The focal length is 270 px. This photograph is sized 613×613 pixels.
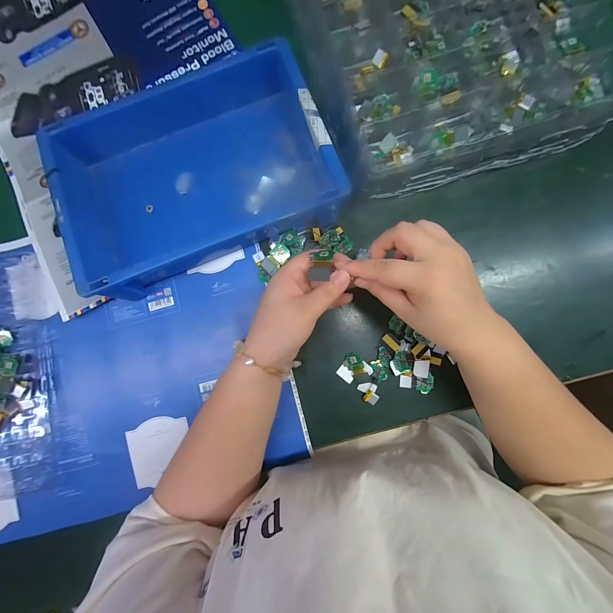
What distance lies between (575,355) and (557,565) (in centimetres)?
26.1

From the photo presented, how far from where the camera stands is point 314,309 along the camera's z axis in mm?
245

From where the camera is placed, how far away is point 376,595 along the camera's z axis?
168 mm

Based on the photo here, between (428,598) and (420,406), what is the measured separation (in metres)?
0.184

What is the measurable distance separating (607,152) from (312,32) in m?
0.399

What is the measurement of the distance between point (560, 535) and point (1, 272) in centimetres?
64.5

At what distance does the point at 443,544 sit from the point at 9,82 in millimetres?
758

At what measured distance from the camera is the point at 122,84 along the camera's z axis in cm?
39.5

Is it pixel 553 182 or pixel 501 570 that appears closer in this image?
pixel 501 570

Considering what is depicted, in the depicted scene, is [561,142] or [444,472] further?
[561,142]

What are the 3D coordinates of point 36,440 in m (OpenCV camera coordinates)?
(-0.335, 0.166, 0.336)

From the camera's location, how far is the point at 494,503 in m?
0.209

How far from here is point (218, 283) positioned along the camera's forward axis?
34.3 centimetres

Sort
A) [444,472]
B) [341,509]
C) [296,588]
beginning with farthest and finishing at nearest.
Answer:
[444,472] > [341,509] > [296,588]

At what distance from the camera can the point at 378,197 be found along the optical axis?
32.7cm

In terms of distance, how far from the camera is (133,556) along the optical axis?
221mm

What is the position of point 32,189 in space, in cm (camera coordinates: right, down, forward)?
(-39.1, -16.6, 38.7)

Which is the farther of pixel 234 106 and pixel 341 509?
pixel 234 106

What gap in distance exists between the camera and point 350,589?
0.537 ft

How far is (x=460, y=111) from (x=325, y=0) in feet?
0.719

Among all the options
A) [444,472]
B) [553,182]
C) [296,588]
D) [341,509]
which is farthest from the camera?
[553,182]

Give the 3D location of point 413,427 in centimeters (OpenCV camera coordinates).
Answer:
(13.7, 15.4, 34.6)

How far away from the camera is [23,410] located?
1.089 feet
